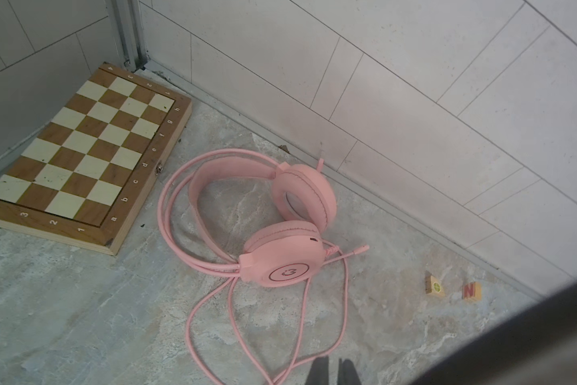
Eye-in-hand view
What would a ruler say the chessboard is, lengthwise in cm? A rough figure will do. Reply in plain English.
It measures roughly 24 centimeters.
Tell me the distance between the camera and the chessboard. Use cm. A rough figure will do. Reply in plain English.
I'd say 30 centimeters.
